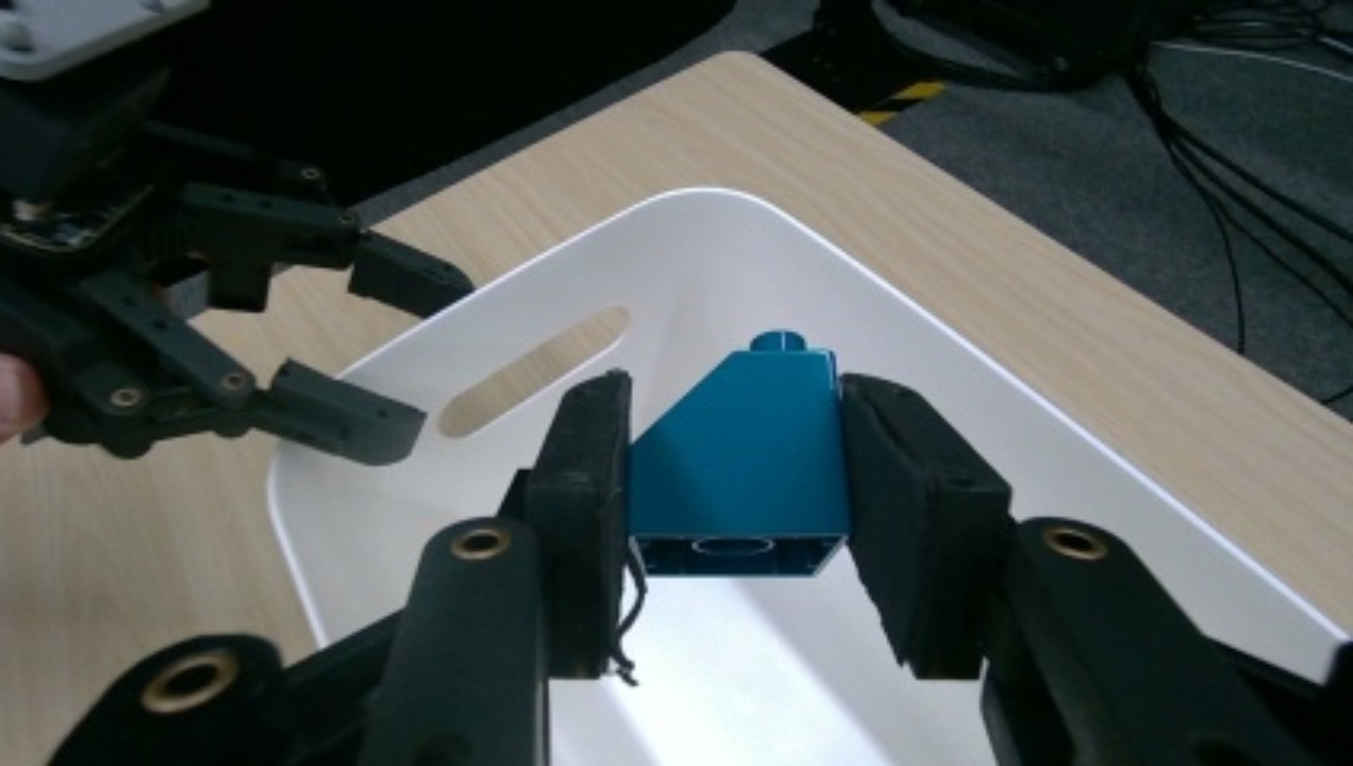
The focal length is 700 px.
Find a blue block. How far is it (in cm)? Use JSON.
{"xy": [738, 502], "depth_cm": 9.7}
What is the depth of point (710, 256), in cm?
26.4
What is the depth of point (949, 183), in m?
0.45
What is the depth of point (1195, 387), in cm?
35.7
